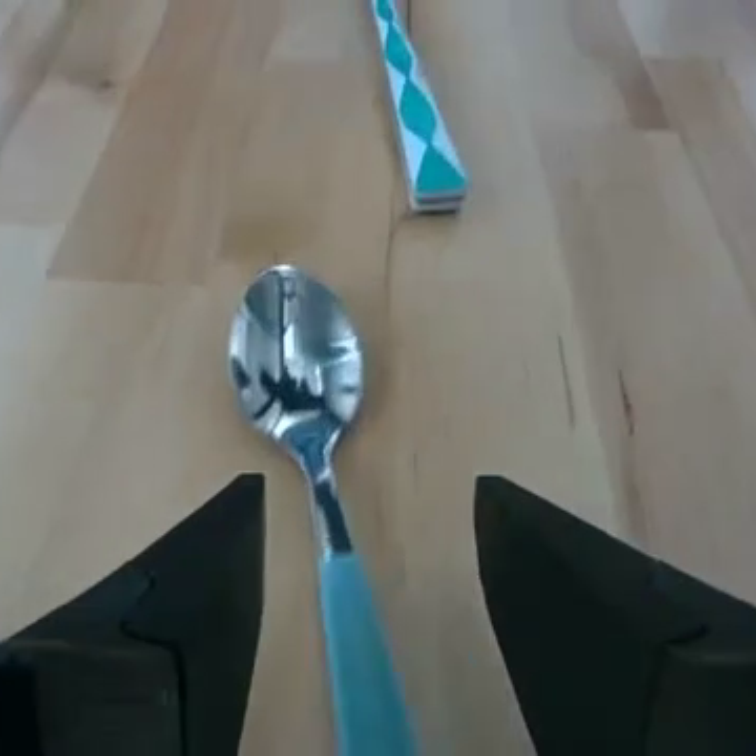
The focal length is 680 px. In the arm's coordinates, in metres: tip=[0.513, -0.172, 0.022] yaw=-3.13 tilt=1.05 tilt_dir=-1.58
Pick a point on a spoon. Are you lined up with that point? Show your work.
Spoon: at (301, 389)
Going straight down, the gripper lands at: (362, 562)
Error right in the image: about -0.012 m
Error up in the image: about 0.035 m
Image right, in the arm's axes = (cos(yaw), sin(yaw)) = (cos(-3.13), sin(-3.13)) = (-1.000, -0.012)
Image up, in the arm's axes = (-sin(yaw), cos(yaw)) = (0.012, -1.000)
Move = error right * image right + error up * image up = -0.012 * (-1.000, -0.012) + 0.035 * (0.012, -1.000) = (0.012, -0.035) m
Target = tip + move = (0.513, -0.172) + (0.012, -0.035) = (0.525, -0.207) m
Distance to move = sqrt(0.012^2 + (-0.035)^2) = 0.037 m
Lined up (within 0.02 m)? 0.037 >= 0.02, so no
